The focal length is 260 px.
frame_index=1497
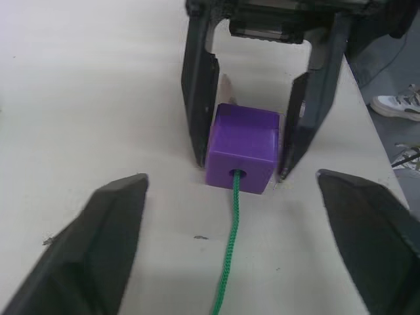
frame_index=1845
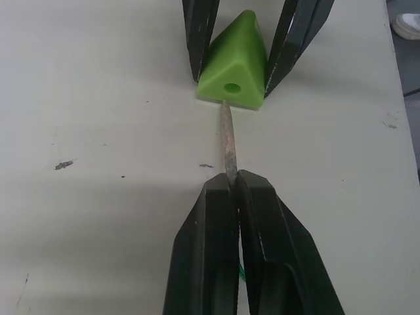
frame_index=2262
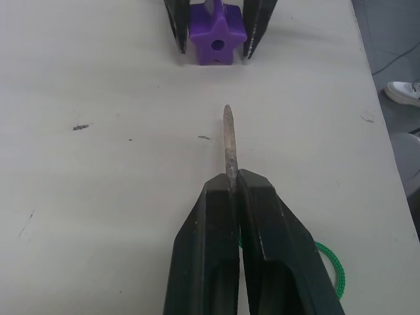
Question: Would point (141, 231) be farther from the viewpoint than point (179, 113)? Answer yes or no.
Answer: no

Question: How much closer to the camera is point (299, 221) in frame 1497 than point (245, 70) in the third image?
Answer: 40 mm

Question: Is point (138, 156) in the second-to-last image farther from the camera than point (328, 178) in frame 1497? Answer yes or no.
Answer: yes

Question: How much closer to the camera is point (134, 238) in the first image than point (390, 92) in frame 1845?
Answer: 50 mm

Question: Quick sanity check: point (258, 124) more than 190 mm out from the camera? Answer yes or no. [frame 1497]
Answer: no

